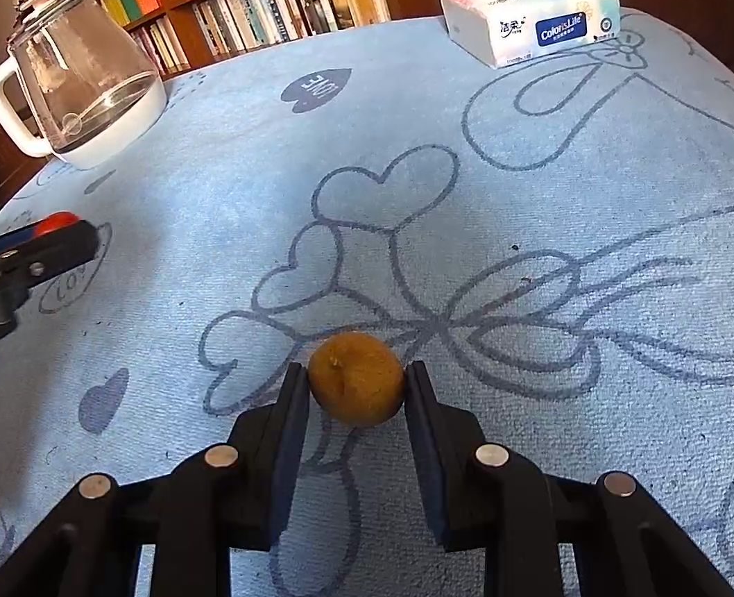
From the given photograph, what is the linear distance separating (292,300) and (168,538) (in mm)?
133

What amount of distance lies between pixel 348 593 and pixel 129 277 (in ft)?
0.688

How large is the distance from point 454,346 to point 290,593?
10.1cm

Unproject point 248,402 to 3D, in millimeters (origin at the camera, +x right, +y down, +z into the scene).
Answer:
(-45, 41, 157)

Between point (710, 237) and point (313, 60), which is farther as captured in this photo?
point (313, 60)

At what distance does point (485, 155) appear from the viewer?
0.676ft

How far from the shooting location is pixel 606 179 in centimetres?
17.5

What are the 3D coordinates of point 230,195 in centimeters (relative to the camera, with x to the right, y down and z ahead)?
(-8.4, -6.2, 24.8)

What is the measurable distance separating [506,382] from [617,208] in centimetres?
9.7

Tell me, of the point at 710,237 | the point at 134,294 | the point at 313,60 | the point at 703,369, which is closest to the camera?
the point at 703,369

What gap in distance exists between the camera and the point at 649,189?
164 millimetres

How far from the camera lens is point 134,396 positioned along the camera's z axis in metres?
0.174

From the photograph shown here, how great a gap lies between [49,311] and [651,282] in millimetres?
341

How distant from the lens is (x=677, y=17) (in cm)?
61.2

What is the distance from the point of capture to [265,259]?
20.4 cm

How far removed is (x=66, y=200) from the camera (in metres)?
0.331

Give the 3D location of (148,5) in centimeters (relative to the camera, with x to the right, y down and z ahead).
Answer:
(-83.2, -109.7, 118.1)

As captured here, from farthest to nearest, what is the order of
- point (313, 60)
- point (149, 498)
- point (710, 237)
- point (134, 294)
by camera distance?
point (313, 60)
point (134, 294)
point (710, 237)
point (149, 498)

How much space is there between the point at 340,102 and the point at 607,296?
0.231 metres

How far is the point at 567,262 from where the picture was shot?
6.14 inches

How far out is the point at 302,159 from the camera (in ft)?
0.820

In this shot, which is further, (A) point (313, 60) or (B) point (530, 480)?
(A) point (313, 60)

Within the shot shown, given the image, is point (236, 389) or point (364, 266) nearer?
point (236, 389)
